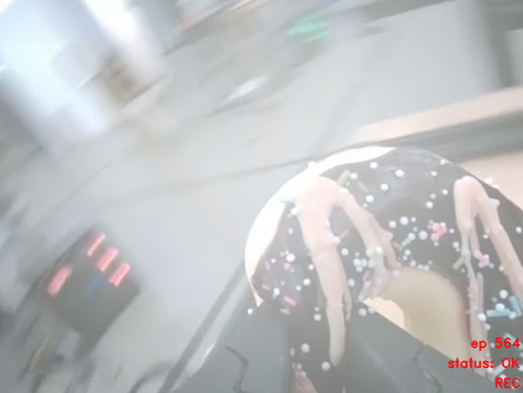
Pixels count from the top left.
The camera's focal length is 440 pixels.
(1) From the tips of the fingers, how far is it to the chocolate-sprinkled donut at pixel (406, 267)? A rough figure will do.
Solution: about 1 inch
